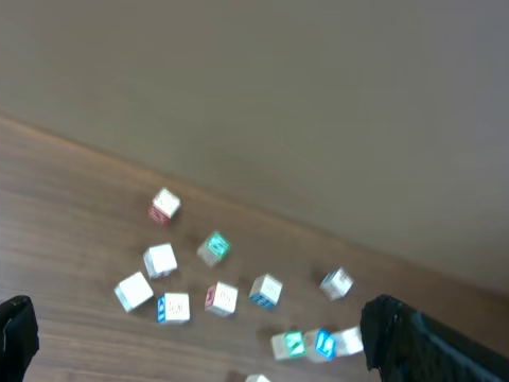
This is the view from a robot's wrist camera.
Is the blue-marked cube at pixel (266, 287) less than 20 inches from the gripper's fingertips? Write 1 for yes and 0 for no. 1
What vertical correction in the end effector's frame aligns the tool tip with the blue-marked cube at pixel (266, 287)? 10.0 inches down
